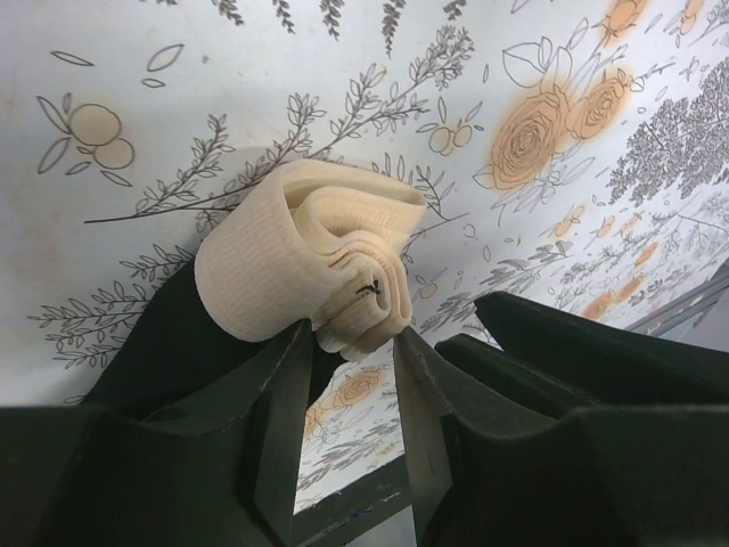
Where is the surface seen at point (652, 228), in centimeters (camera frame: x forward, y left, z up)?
(30.6, -20.5, 3.4)

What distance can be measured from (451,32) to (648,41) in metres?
0.106

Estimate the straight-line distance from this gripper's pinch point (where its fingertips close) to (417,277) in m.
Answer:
0.060

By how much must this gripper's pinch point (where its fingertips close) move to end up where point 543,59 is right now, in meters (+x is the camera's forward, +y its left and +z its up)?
(0.008, -0.068, 0.095)

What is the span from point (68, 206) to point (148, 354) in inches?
1.86

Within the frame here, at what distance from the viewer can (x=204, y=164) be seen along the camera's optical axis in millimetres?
118

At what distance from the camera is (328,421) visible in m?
0.239

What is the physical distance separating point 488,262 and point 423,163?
0.083m

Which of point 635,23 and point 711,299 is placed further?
point 711,299

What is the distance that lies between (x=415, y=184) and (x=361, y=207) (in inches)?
1.48

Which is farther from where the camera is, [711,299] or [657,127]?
[711,299]

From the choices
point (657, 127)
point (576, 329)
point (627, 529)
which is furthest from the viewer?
point (657, 127)

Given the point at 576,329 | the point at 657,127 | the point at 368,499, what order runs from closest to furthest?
the point at 576,329 → the point at 657,127 → the point at 368,499

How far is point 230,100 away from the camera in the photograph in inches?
4.38

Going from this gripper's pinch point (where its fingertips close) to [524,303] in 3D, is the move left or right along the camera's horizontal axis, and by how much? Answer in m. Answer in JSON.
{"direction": "right", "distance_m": 0.057}

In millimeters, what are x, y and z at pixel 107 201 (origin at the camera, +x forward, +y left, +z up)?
(111, 62, 19)

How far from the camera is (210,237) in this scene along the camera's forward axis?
0.125 metres

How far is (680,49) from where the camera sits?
0.639ft

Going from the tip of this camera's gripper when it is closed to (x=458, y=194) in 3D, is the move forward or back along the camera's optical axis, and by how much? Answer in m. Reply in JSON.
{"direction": "forward", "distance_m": 0.029}

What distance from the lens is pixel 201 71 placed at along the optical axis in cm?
10.4

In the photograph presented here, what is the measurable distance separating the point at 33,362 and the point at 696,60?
29.3cm

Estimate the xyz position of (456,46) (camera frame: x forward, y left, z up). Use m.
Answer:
(0.135, -0.031, 0.071)

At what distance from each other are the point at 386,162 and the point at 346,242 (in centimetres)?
4.0

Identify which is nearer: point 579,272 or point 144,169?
point 144,169

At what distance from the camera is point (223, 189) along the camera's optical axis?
12.5cm

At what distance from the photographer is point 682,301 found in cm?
47.5

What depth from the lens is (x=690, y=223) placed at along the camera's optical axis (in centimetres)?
34.0
